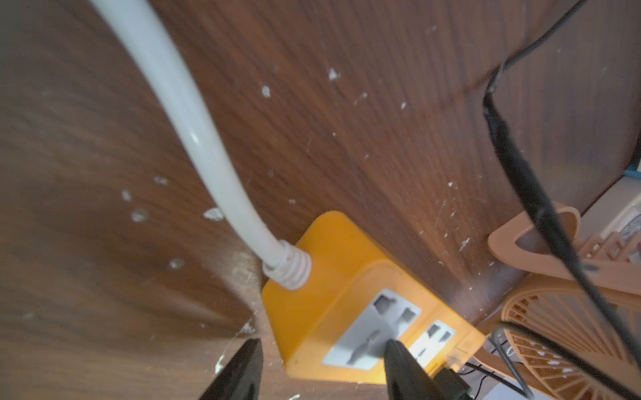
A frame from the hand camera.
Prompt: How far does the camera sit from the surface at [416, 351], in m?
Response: 0.107 m.

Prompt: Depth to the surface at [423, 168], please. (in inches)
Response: 4.1 in.

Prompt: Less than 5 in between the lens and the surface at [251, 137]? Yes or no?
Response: Yes.

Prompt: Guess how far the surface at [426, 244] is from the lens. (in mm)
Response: 136 mm.

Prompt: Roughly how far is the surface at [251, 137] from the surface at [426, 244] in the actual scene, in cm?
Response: 11.7 cm.

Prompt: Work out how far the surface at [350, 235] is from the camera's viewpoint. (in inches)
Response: 3.0 in.

